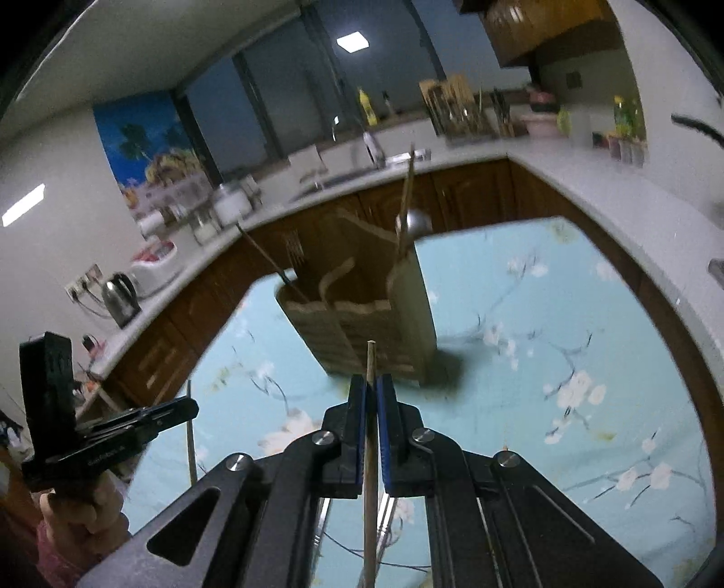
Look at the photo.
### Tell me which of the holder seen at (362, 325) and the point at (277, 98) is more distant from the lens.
the point at (277, 98)

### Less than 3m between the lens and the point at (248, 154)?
yes

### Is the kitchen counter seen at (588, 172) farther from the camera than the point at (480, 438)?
yes

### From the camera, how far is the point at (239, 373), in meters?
0.43m

